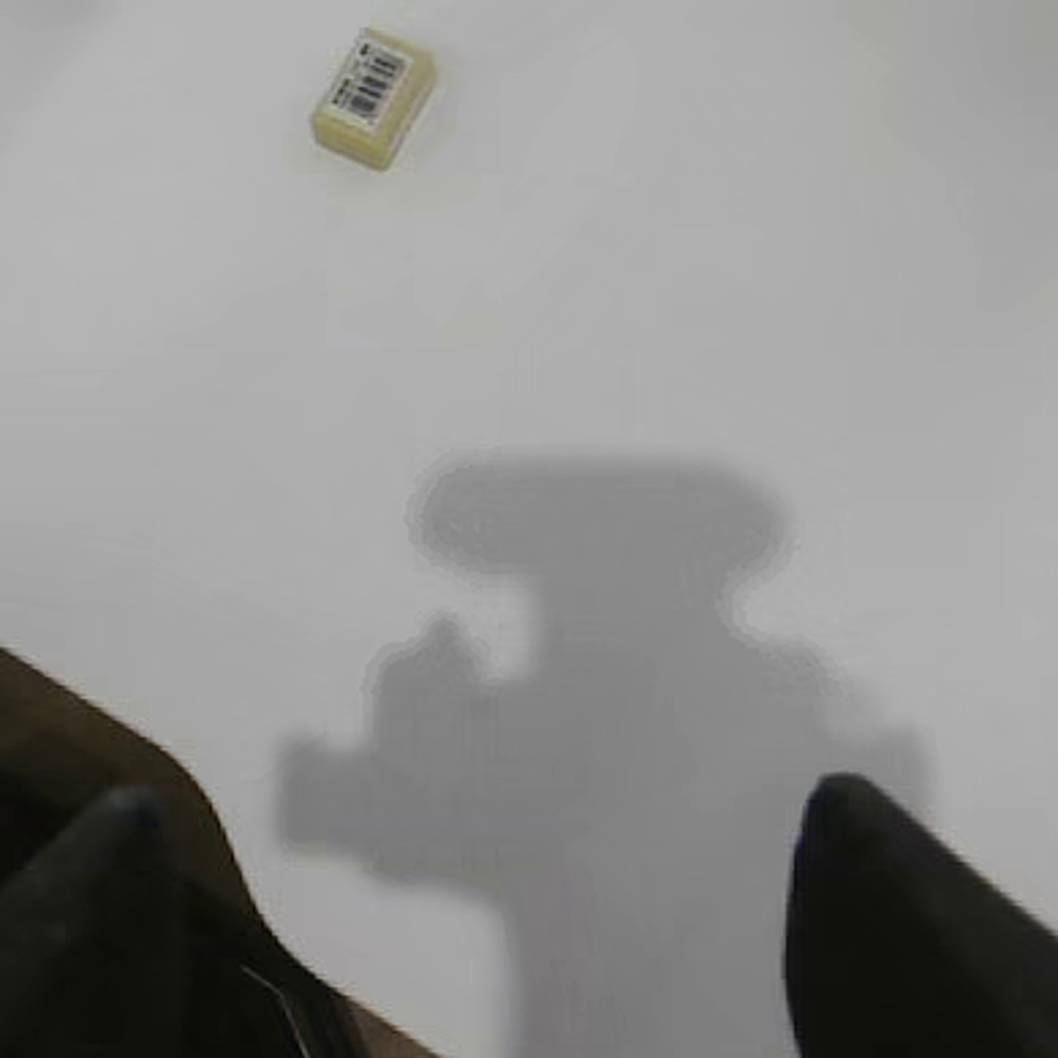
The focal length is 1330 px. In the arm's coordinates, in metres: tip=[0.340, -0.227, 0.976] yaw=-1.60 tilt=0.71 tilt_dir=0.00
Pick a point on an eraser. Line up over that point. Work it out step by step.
Eraser: at (376, 96)
Where the gripper would land: (502, 943)
Offset right in the picture ≈ -0.030 m
Offset up in the picture ≈ 0.216 m
Picture right, in the arm's axes = (cos(yaw), sin(yaw)) = (cos(-1.60), sin(-1.60)) = (-0.029, -1.000)
Picture up, in the arm's axes = (-sin(yaw), cos(yaw)) = (1.000, -0.029)
Move = offset right × picture right + offset up × picture up = -0.030 × (-0.029, -1.000) + 0.216 × (1.000, -0.029) = (0.217, 0.024) m
Goal = tip + move = (0.340, -0.227) + (0.217, 0.024) = (0.557, -0.203) m
Length of the move = √(0.217² + 0.024²) = 0.218 m
Lined up before the move (within 0.02 m)? 0.218 ≥ 0.02, so no
